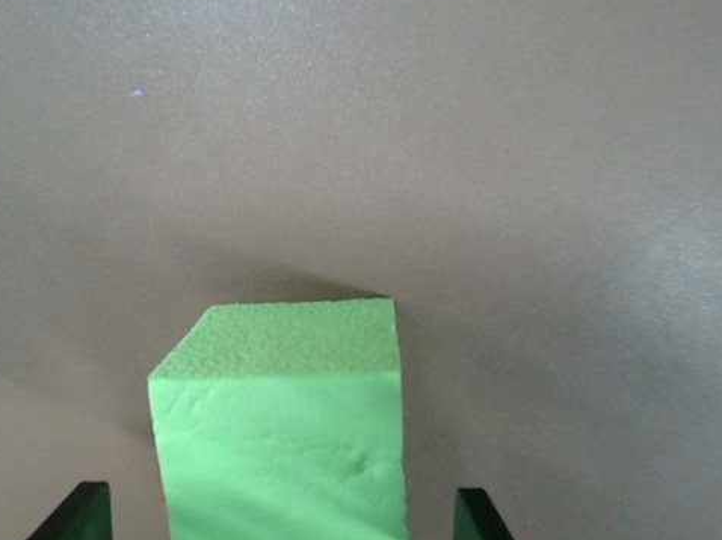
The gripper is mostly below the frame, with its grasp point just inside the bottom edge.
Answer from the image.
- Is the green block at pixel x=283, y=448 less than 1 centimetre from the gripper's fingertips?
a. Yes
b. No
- b
